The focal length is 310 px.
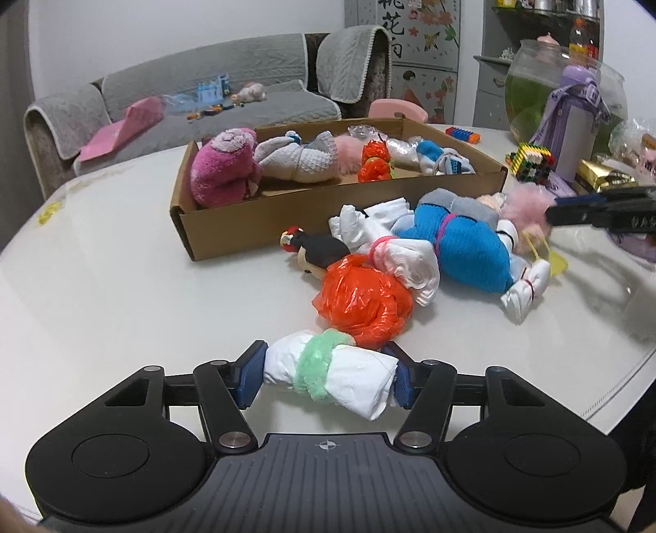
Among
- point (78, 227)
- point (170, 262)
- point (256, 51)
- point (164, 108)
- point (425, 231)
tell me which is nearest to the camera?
point (425, 231)

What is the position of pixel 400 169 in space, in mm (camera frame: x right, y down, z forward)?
(92, -138, 357)

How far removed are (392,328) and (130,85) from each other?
182.6 centimetres

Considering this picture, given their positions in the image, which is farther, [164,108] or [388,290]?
[164,108]

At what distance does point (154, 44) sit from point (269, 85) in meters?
0.757

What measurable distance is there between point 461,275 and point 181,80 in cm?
170.1

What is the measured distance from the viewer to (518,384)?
7.9cm

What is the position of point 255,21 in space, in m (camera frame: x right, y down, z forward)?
(-0.396, -1.433, 1.216)

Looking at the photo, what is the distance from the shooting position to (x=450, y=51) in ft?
3.758

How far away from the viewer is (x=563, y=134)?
31.3 cm

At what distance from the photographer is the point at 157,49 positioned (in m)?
1.146

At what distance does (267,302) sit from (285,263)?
0.135 ft

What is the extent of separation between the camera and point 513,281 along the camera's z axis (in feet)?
0.598

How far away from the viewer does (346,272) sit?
0.165 metres

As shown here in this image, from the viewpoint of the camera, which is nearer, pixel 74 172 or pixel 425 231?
pixel 425 231

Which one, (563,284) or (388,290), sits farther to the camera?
(563,284)

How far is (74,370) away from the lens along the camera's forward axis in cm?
15.2

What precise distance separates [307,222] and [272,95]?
4.402ft

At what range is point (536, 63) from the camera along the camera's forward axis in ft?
1.214

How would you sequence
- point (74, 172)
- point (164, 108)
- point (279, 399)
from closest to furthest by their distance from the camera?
point (279, 399), point (74, 172), point (164, 108)

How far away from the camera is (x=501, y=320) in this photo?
0.183 m

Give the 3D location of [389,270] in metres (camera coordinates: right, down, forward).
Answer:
(0.035, -0.005, 0.171)

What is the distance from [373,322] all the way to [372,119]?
0.377 metres
